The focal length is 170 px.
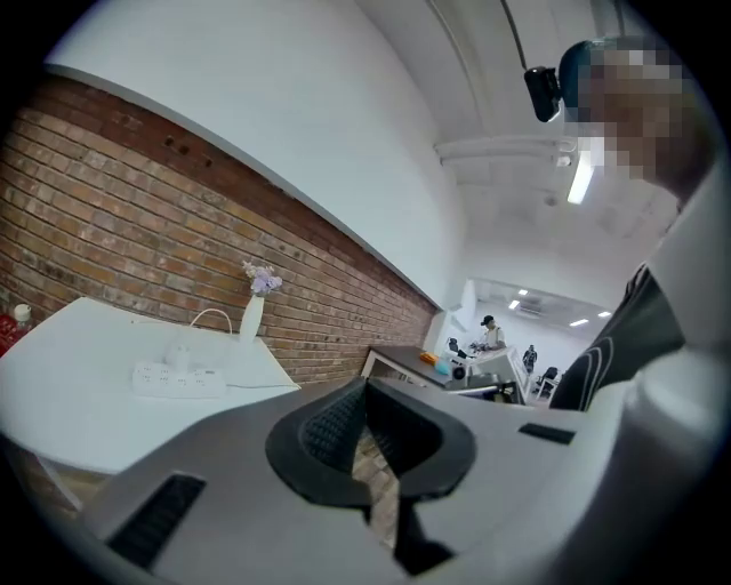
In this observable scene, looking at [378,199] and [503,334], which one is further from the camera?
[503,334]

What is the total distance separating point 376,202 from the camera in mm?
975

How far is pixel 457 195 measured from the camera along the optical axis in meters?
2.110

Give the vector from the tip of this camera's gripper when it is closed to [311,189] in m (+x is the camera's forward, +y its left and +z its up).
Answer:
(0.551, 0.240, 0.494)

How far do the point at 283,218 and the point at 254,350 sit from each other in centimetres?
60.4

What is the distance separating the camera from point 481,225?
263.5 centimetres

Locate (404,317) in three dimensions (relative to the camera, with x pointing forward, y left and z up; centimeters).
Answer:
(190.7, -44.6, -29.0)

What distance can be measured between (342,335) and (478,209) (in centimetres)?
290.4

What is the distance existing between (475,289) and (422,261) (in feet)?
17.393

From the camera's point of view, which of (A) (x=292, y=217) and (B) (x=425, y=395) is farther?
(A) (x=292, y=217)

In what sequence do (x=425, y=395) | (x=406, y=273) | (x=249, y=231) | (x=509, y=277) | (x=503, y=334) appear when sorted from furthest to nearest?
(x=503, y=334), (x=509, y=277), (x=406, y=273), (x=249, y=231), (x=425, y=395)

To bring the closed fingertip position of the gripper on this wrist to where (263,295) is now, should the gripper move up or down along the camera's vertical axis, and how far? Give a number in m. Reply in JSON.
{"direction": "up", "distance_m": 0.037}

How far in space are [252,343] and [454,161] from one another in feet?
7.521

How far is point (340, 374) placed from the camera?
129.3 centimetres

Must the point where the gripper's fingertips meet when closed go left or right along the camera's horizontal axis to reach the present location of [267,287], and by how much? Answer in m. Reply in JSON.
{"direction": "left", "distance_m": 0.387}

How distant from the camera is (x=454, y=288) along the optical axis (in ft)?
8.651

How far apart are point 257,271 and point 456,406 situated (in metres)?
0.735

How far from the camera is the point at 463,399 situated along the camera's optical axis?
6.8 cm

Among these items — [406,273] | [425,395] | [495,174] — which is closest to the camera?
[425,395]

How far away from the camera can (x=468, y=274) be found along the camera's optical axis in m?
2.563

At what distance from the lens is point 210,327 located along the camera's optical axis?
0.580 metres

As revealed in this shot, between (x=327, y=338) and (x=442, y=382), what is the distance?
0.894 m

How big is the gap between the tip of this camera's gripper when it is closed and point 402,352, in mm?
1703

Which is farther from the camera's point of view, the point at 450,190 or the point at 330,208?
the point at 450,190

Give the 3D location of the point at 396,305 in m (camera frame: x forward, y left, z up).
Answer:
(1.714, -0.318, -0.143)

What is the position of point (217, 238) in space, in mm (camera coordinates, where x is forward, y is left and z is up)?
(547, 587, 212)

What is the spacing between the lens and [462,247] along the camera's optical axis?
2717 mm
